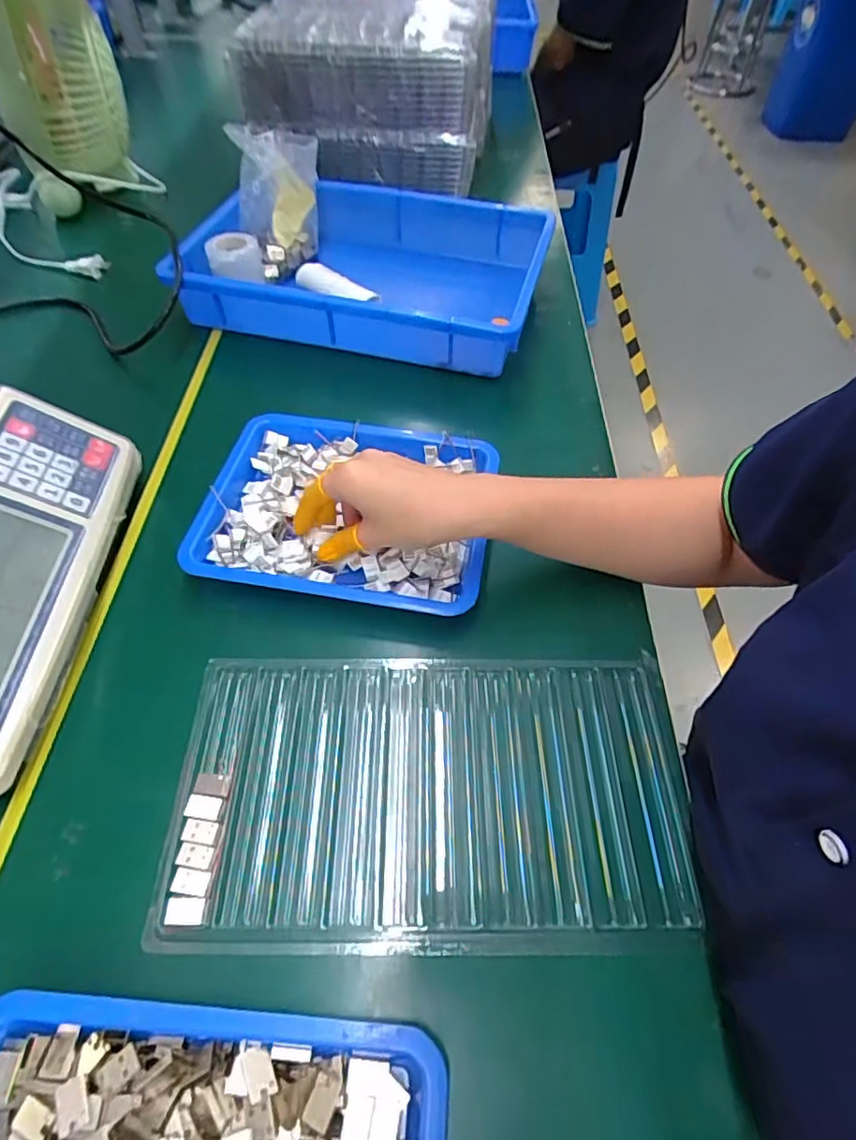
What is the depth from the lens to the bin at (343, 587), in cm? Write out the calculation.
Opposite edges: (187, 531), (483, 575)
Actual size across the line of sight ≈ 23.3 cm
Size in pixels = √((483 − 187)² + (575 − 531)²) = 299 px
Focal length ≈ 580 px
Distance from the camera = focal length × actual size / size in pixels = 580 × 23.3 / 299 = 45.2 cm
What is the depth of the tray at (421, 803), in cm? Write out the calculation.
Opposite edges: (169, 824), (688, 817)
Actual size across the line of sight ≈ 30.9 cm
Size in pixels = √((688 − 169)² + (824 − 817)²) = 519 px
Distance from the camera = focal length × actual size / size in pixels = 580 × 30.9 / 519 = 34.5 cm
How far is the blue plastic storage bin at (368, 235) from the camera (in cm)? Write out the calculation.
Opposite edges: (182, 242), (531, 300)
Actual size across the line of sight ≈ 39.2 cm
Size in pixels = √((531 − 182)² + (300 − 242)²) = 354 px
Distance from the camera = focal length × actual size / size in pixels = 580 × 39.2 / 354 = 64.2 cm
